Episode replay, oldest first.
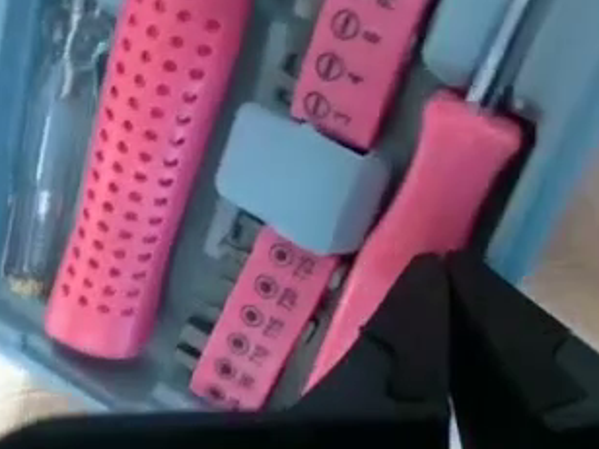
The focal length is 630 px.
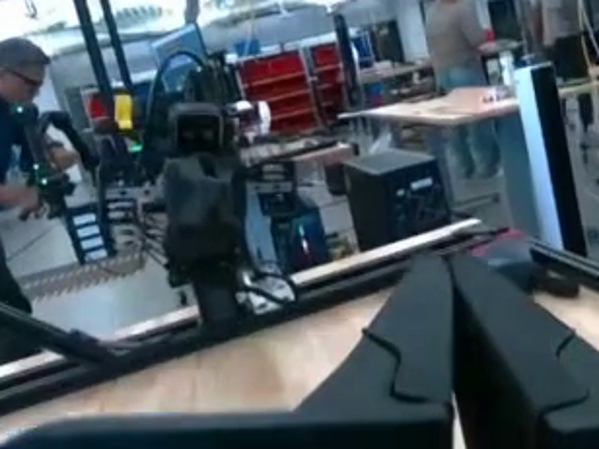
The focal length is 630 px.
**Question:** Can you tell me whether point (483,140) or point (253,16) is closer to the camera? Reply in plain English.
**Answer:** In the comparison between point (483,140) and point (253,16), the closer to the camera is point (483,140).

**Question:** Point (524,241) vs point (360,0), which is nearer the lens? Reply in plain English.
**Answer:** Of point (524,241) and point (360,0), the shallower in depth is point (524,241).

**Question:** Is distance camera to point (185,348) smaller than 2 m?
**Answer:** yes

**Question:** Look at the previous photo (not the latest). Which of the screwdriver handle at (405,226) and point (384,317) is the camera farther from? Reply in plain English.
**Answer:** Measured from the camera, the farther of the screwdriver handle at (405,226) and point (384,317) is the screwdriver handle at (405,226).

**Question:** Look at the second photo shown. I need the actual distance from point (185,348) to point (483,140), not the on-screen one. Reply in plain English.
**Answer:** A straight line from point (185,348) to point (483,140) would be 2.842 m long.

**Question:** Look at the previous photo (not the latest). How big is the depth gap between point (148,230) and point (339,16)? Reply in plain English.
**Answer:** The distance from the camera to point (148,230) minus the distance to point (339,16) comes out to 0.026 m.

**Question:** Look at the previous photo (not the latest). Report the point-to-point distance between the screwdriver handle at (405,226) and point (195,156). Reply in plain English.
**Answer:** distance from the screwdriver handle at (405,226) to point (195,156) is roughly 0.043 m

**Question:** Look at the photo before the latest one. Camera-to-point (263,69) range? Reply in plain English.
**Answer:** Seen from the camera, point (263,69) lies at a depth of 0.113 m.

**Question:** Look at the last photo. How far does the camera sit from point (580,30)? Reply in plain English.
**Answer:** Judging by eye, point (580,30) is 3.273 m from the camera.

